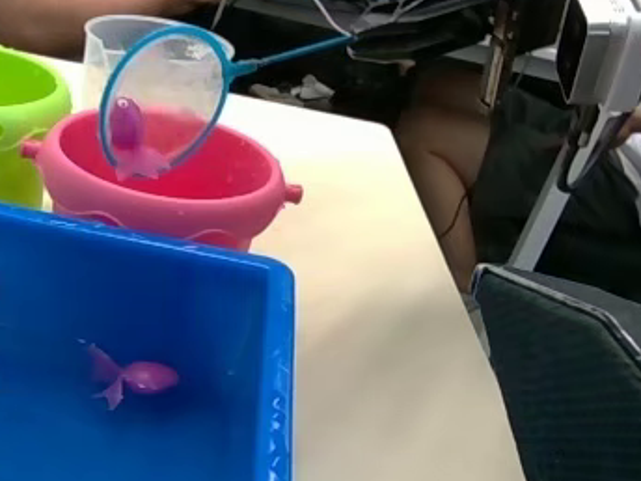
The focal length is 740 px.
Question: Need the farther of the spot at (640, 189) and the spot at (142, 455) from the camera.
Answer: the spot at (640, 189)

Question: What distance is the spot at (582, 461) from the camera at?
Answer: 0.078 m

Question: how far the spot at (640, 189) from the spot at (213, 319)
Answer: 1.337 m

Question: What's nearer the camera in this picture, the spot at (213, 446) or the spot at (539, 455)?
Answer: the spot at (539, 455)

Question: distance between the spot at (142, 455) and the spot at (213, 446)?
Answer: 0.028 m

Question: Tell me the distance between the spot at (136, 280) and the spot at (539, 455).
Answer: 0.215 m

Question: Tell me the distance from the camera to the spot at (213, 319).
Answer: 0.284 m

